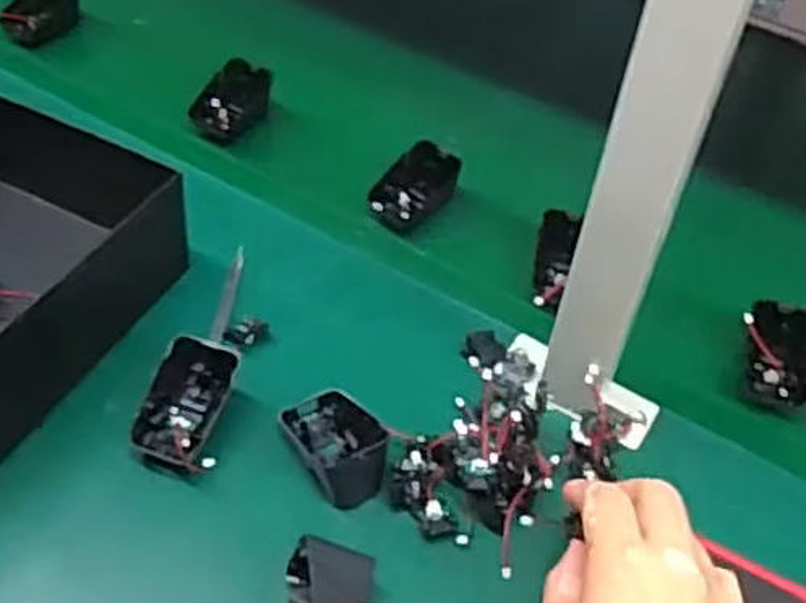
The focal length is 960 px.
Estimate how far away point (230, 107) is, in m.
0.762
